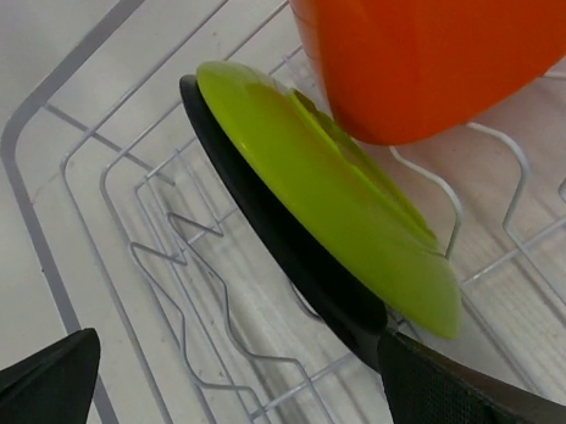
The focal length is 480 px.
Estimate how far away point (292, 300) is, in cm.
28.3
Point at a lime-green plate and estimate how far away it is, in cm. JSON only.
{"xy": [331, 185], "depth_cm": 14.3}
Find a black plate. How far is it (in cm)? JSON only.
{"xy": [353, 311], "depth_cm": 15.5}
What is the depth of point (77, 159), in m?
0.391
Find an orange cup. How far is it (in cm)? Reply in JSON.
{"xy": [415, 49], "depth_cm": 16.6}
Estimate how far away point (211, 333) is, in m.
0.305
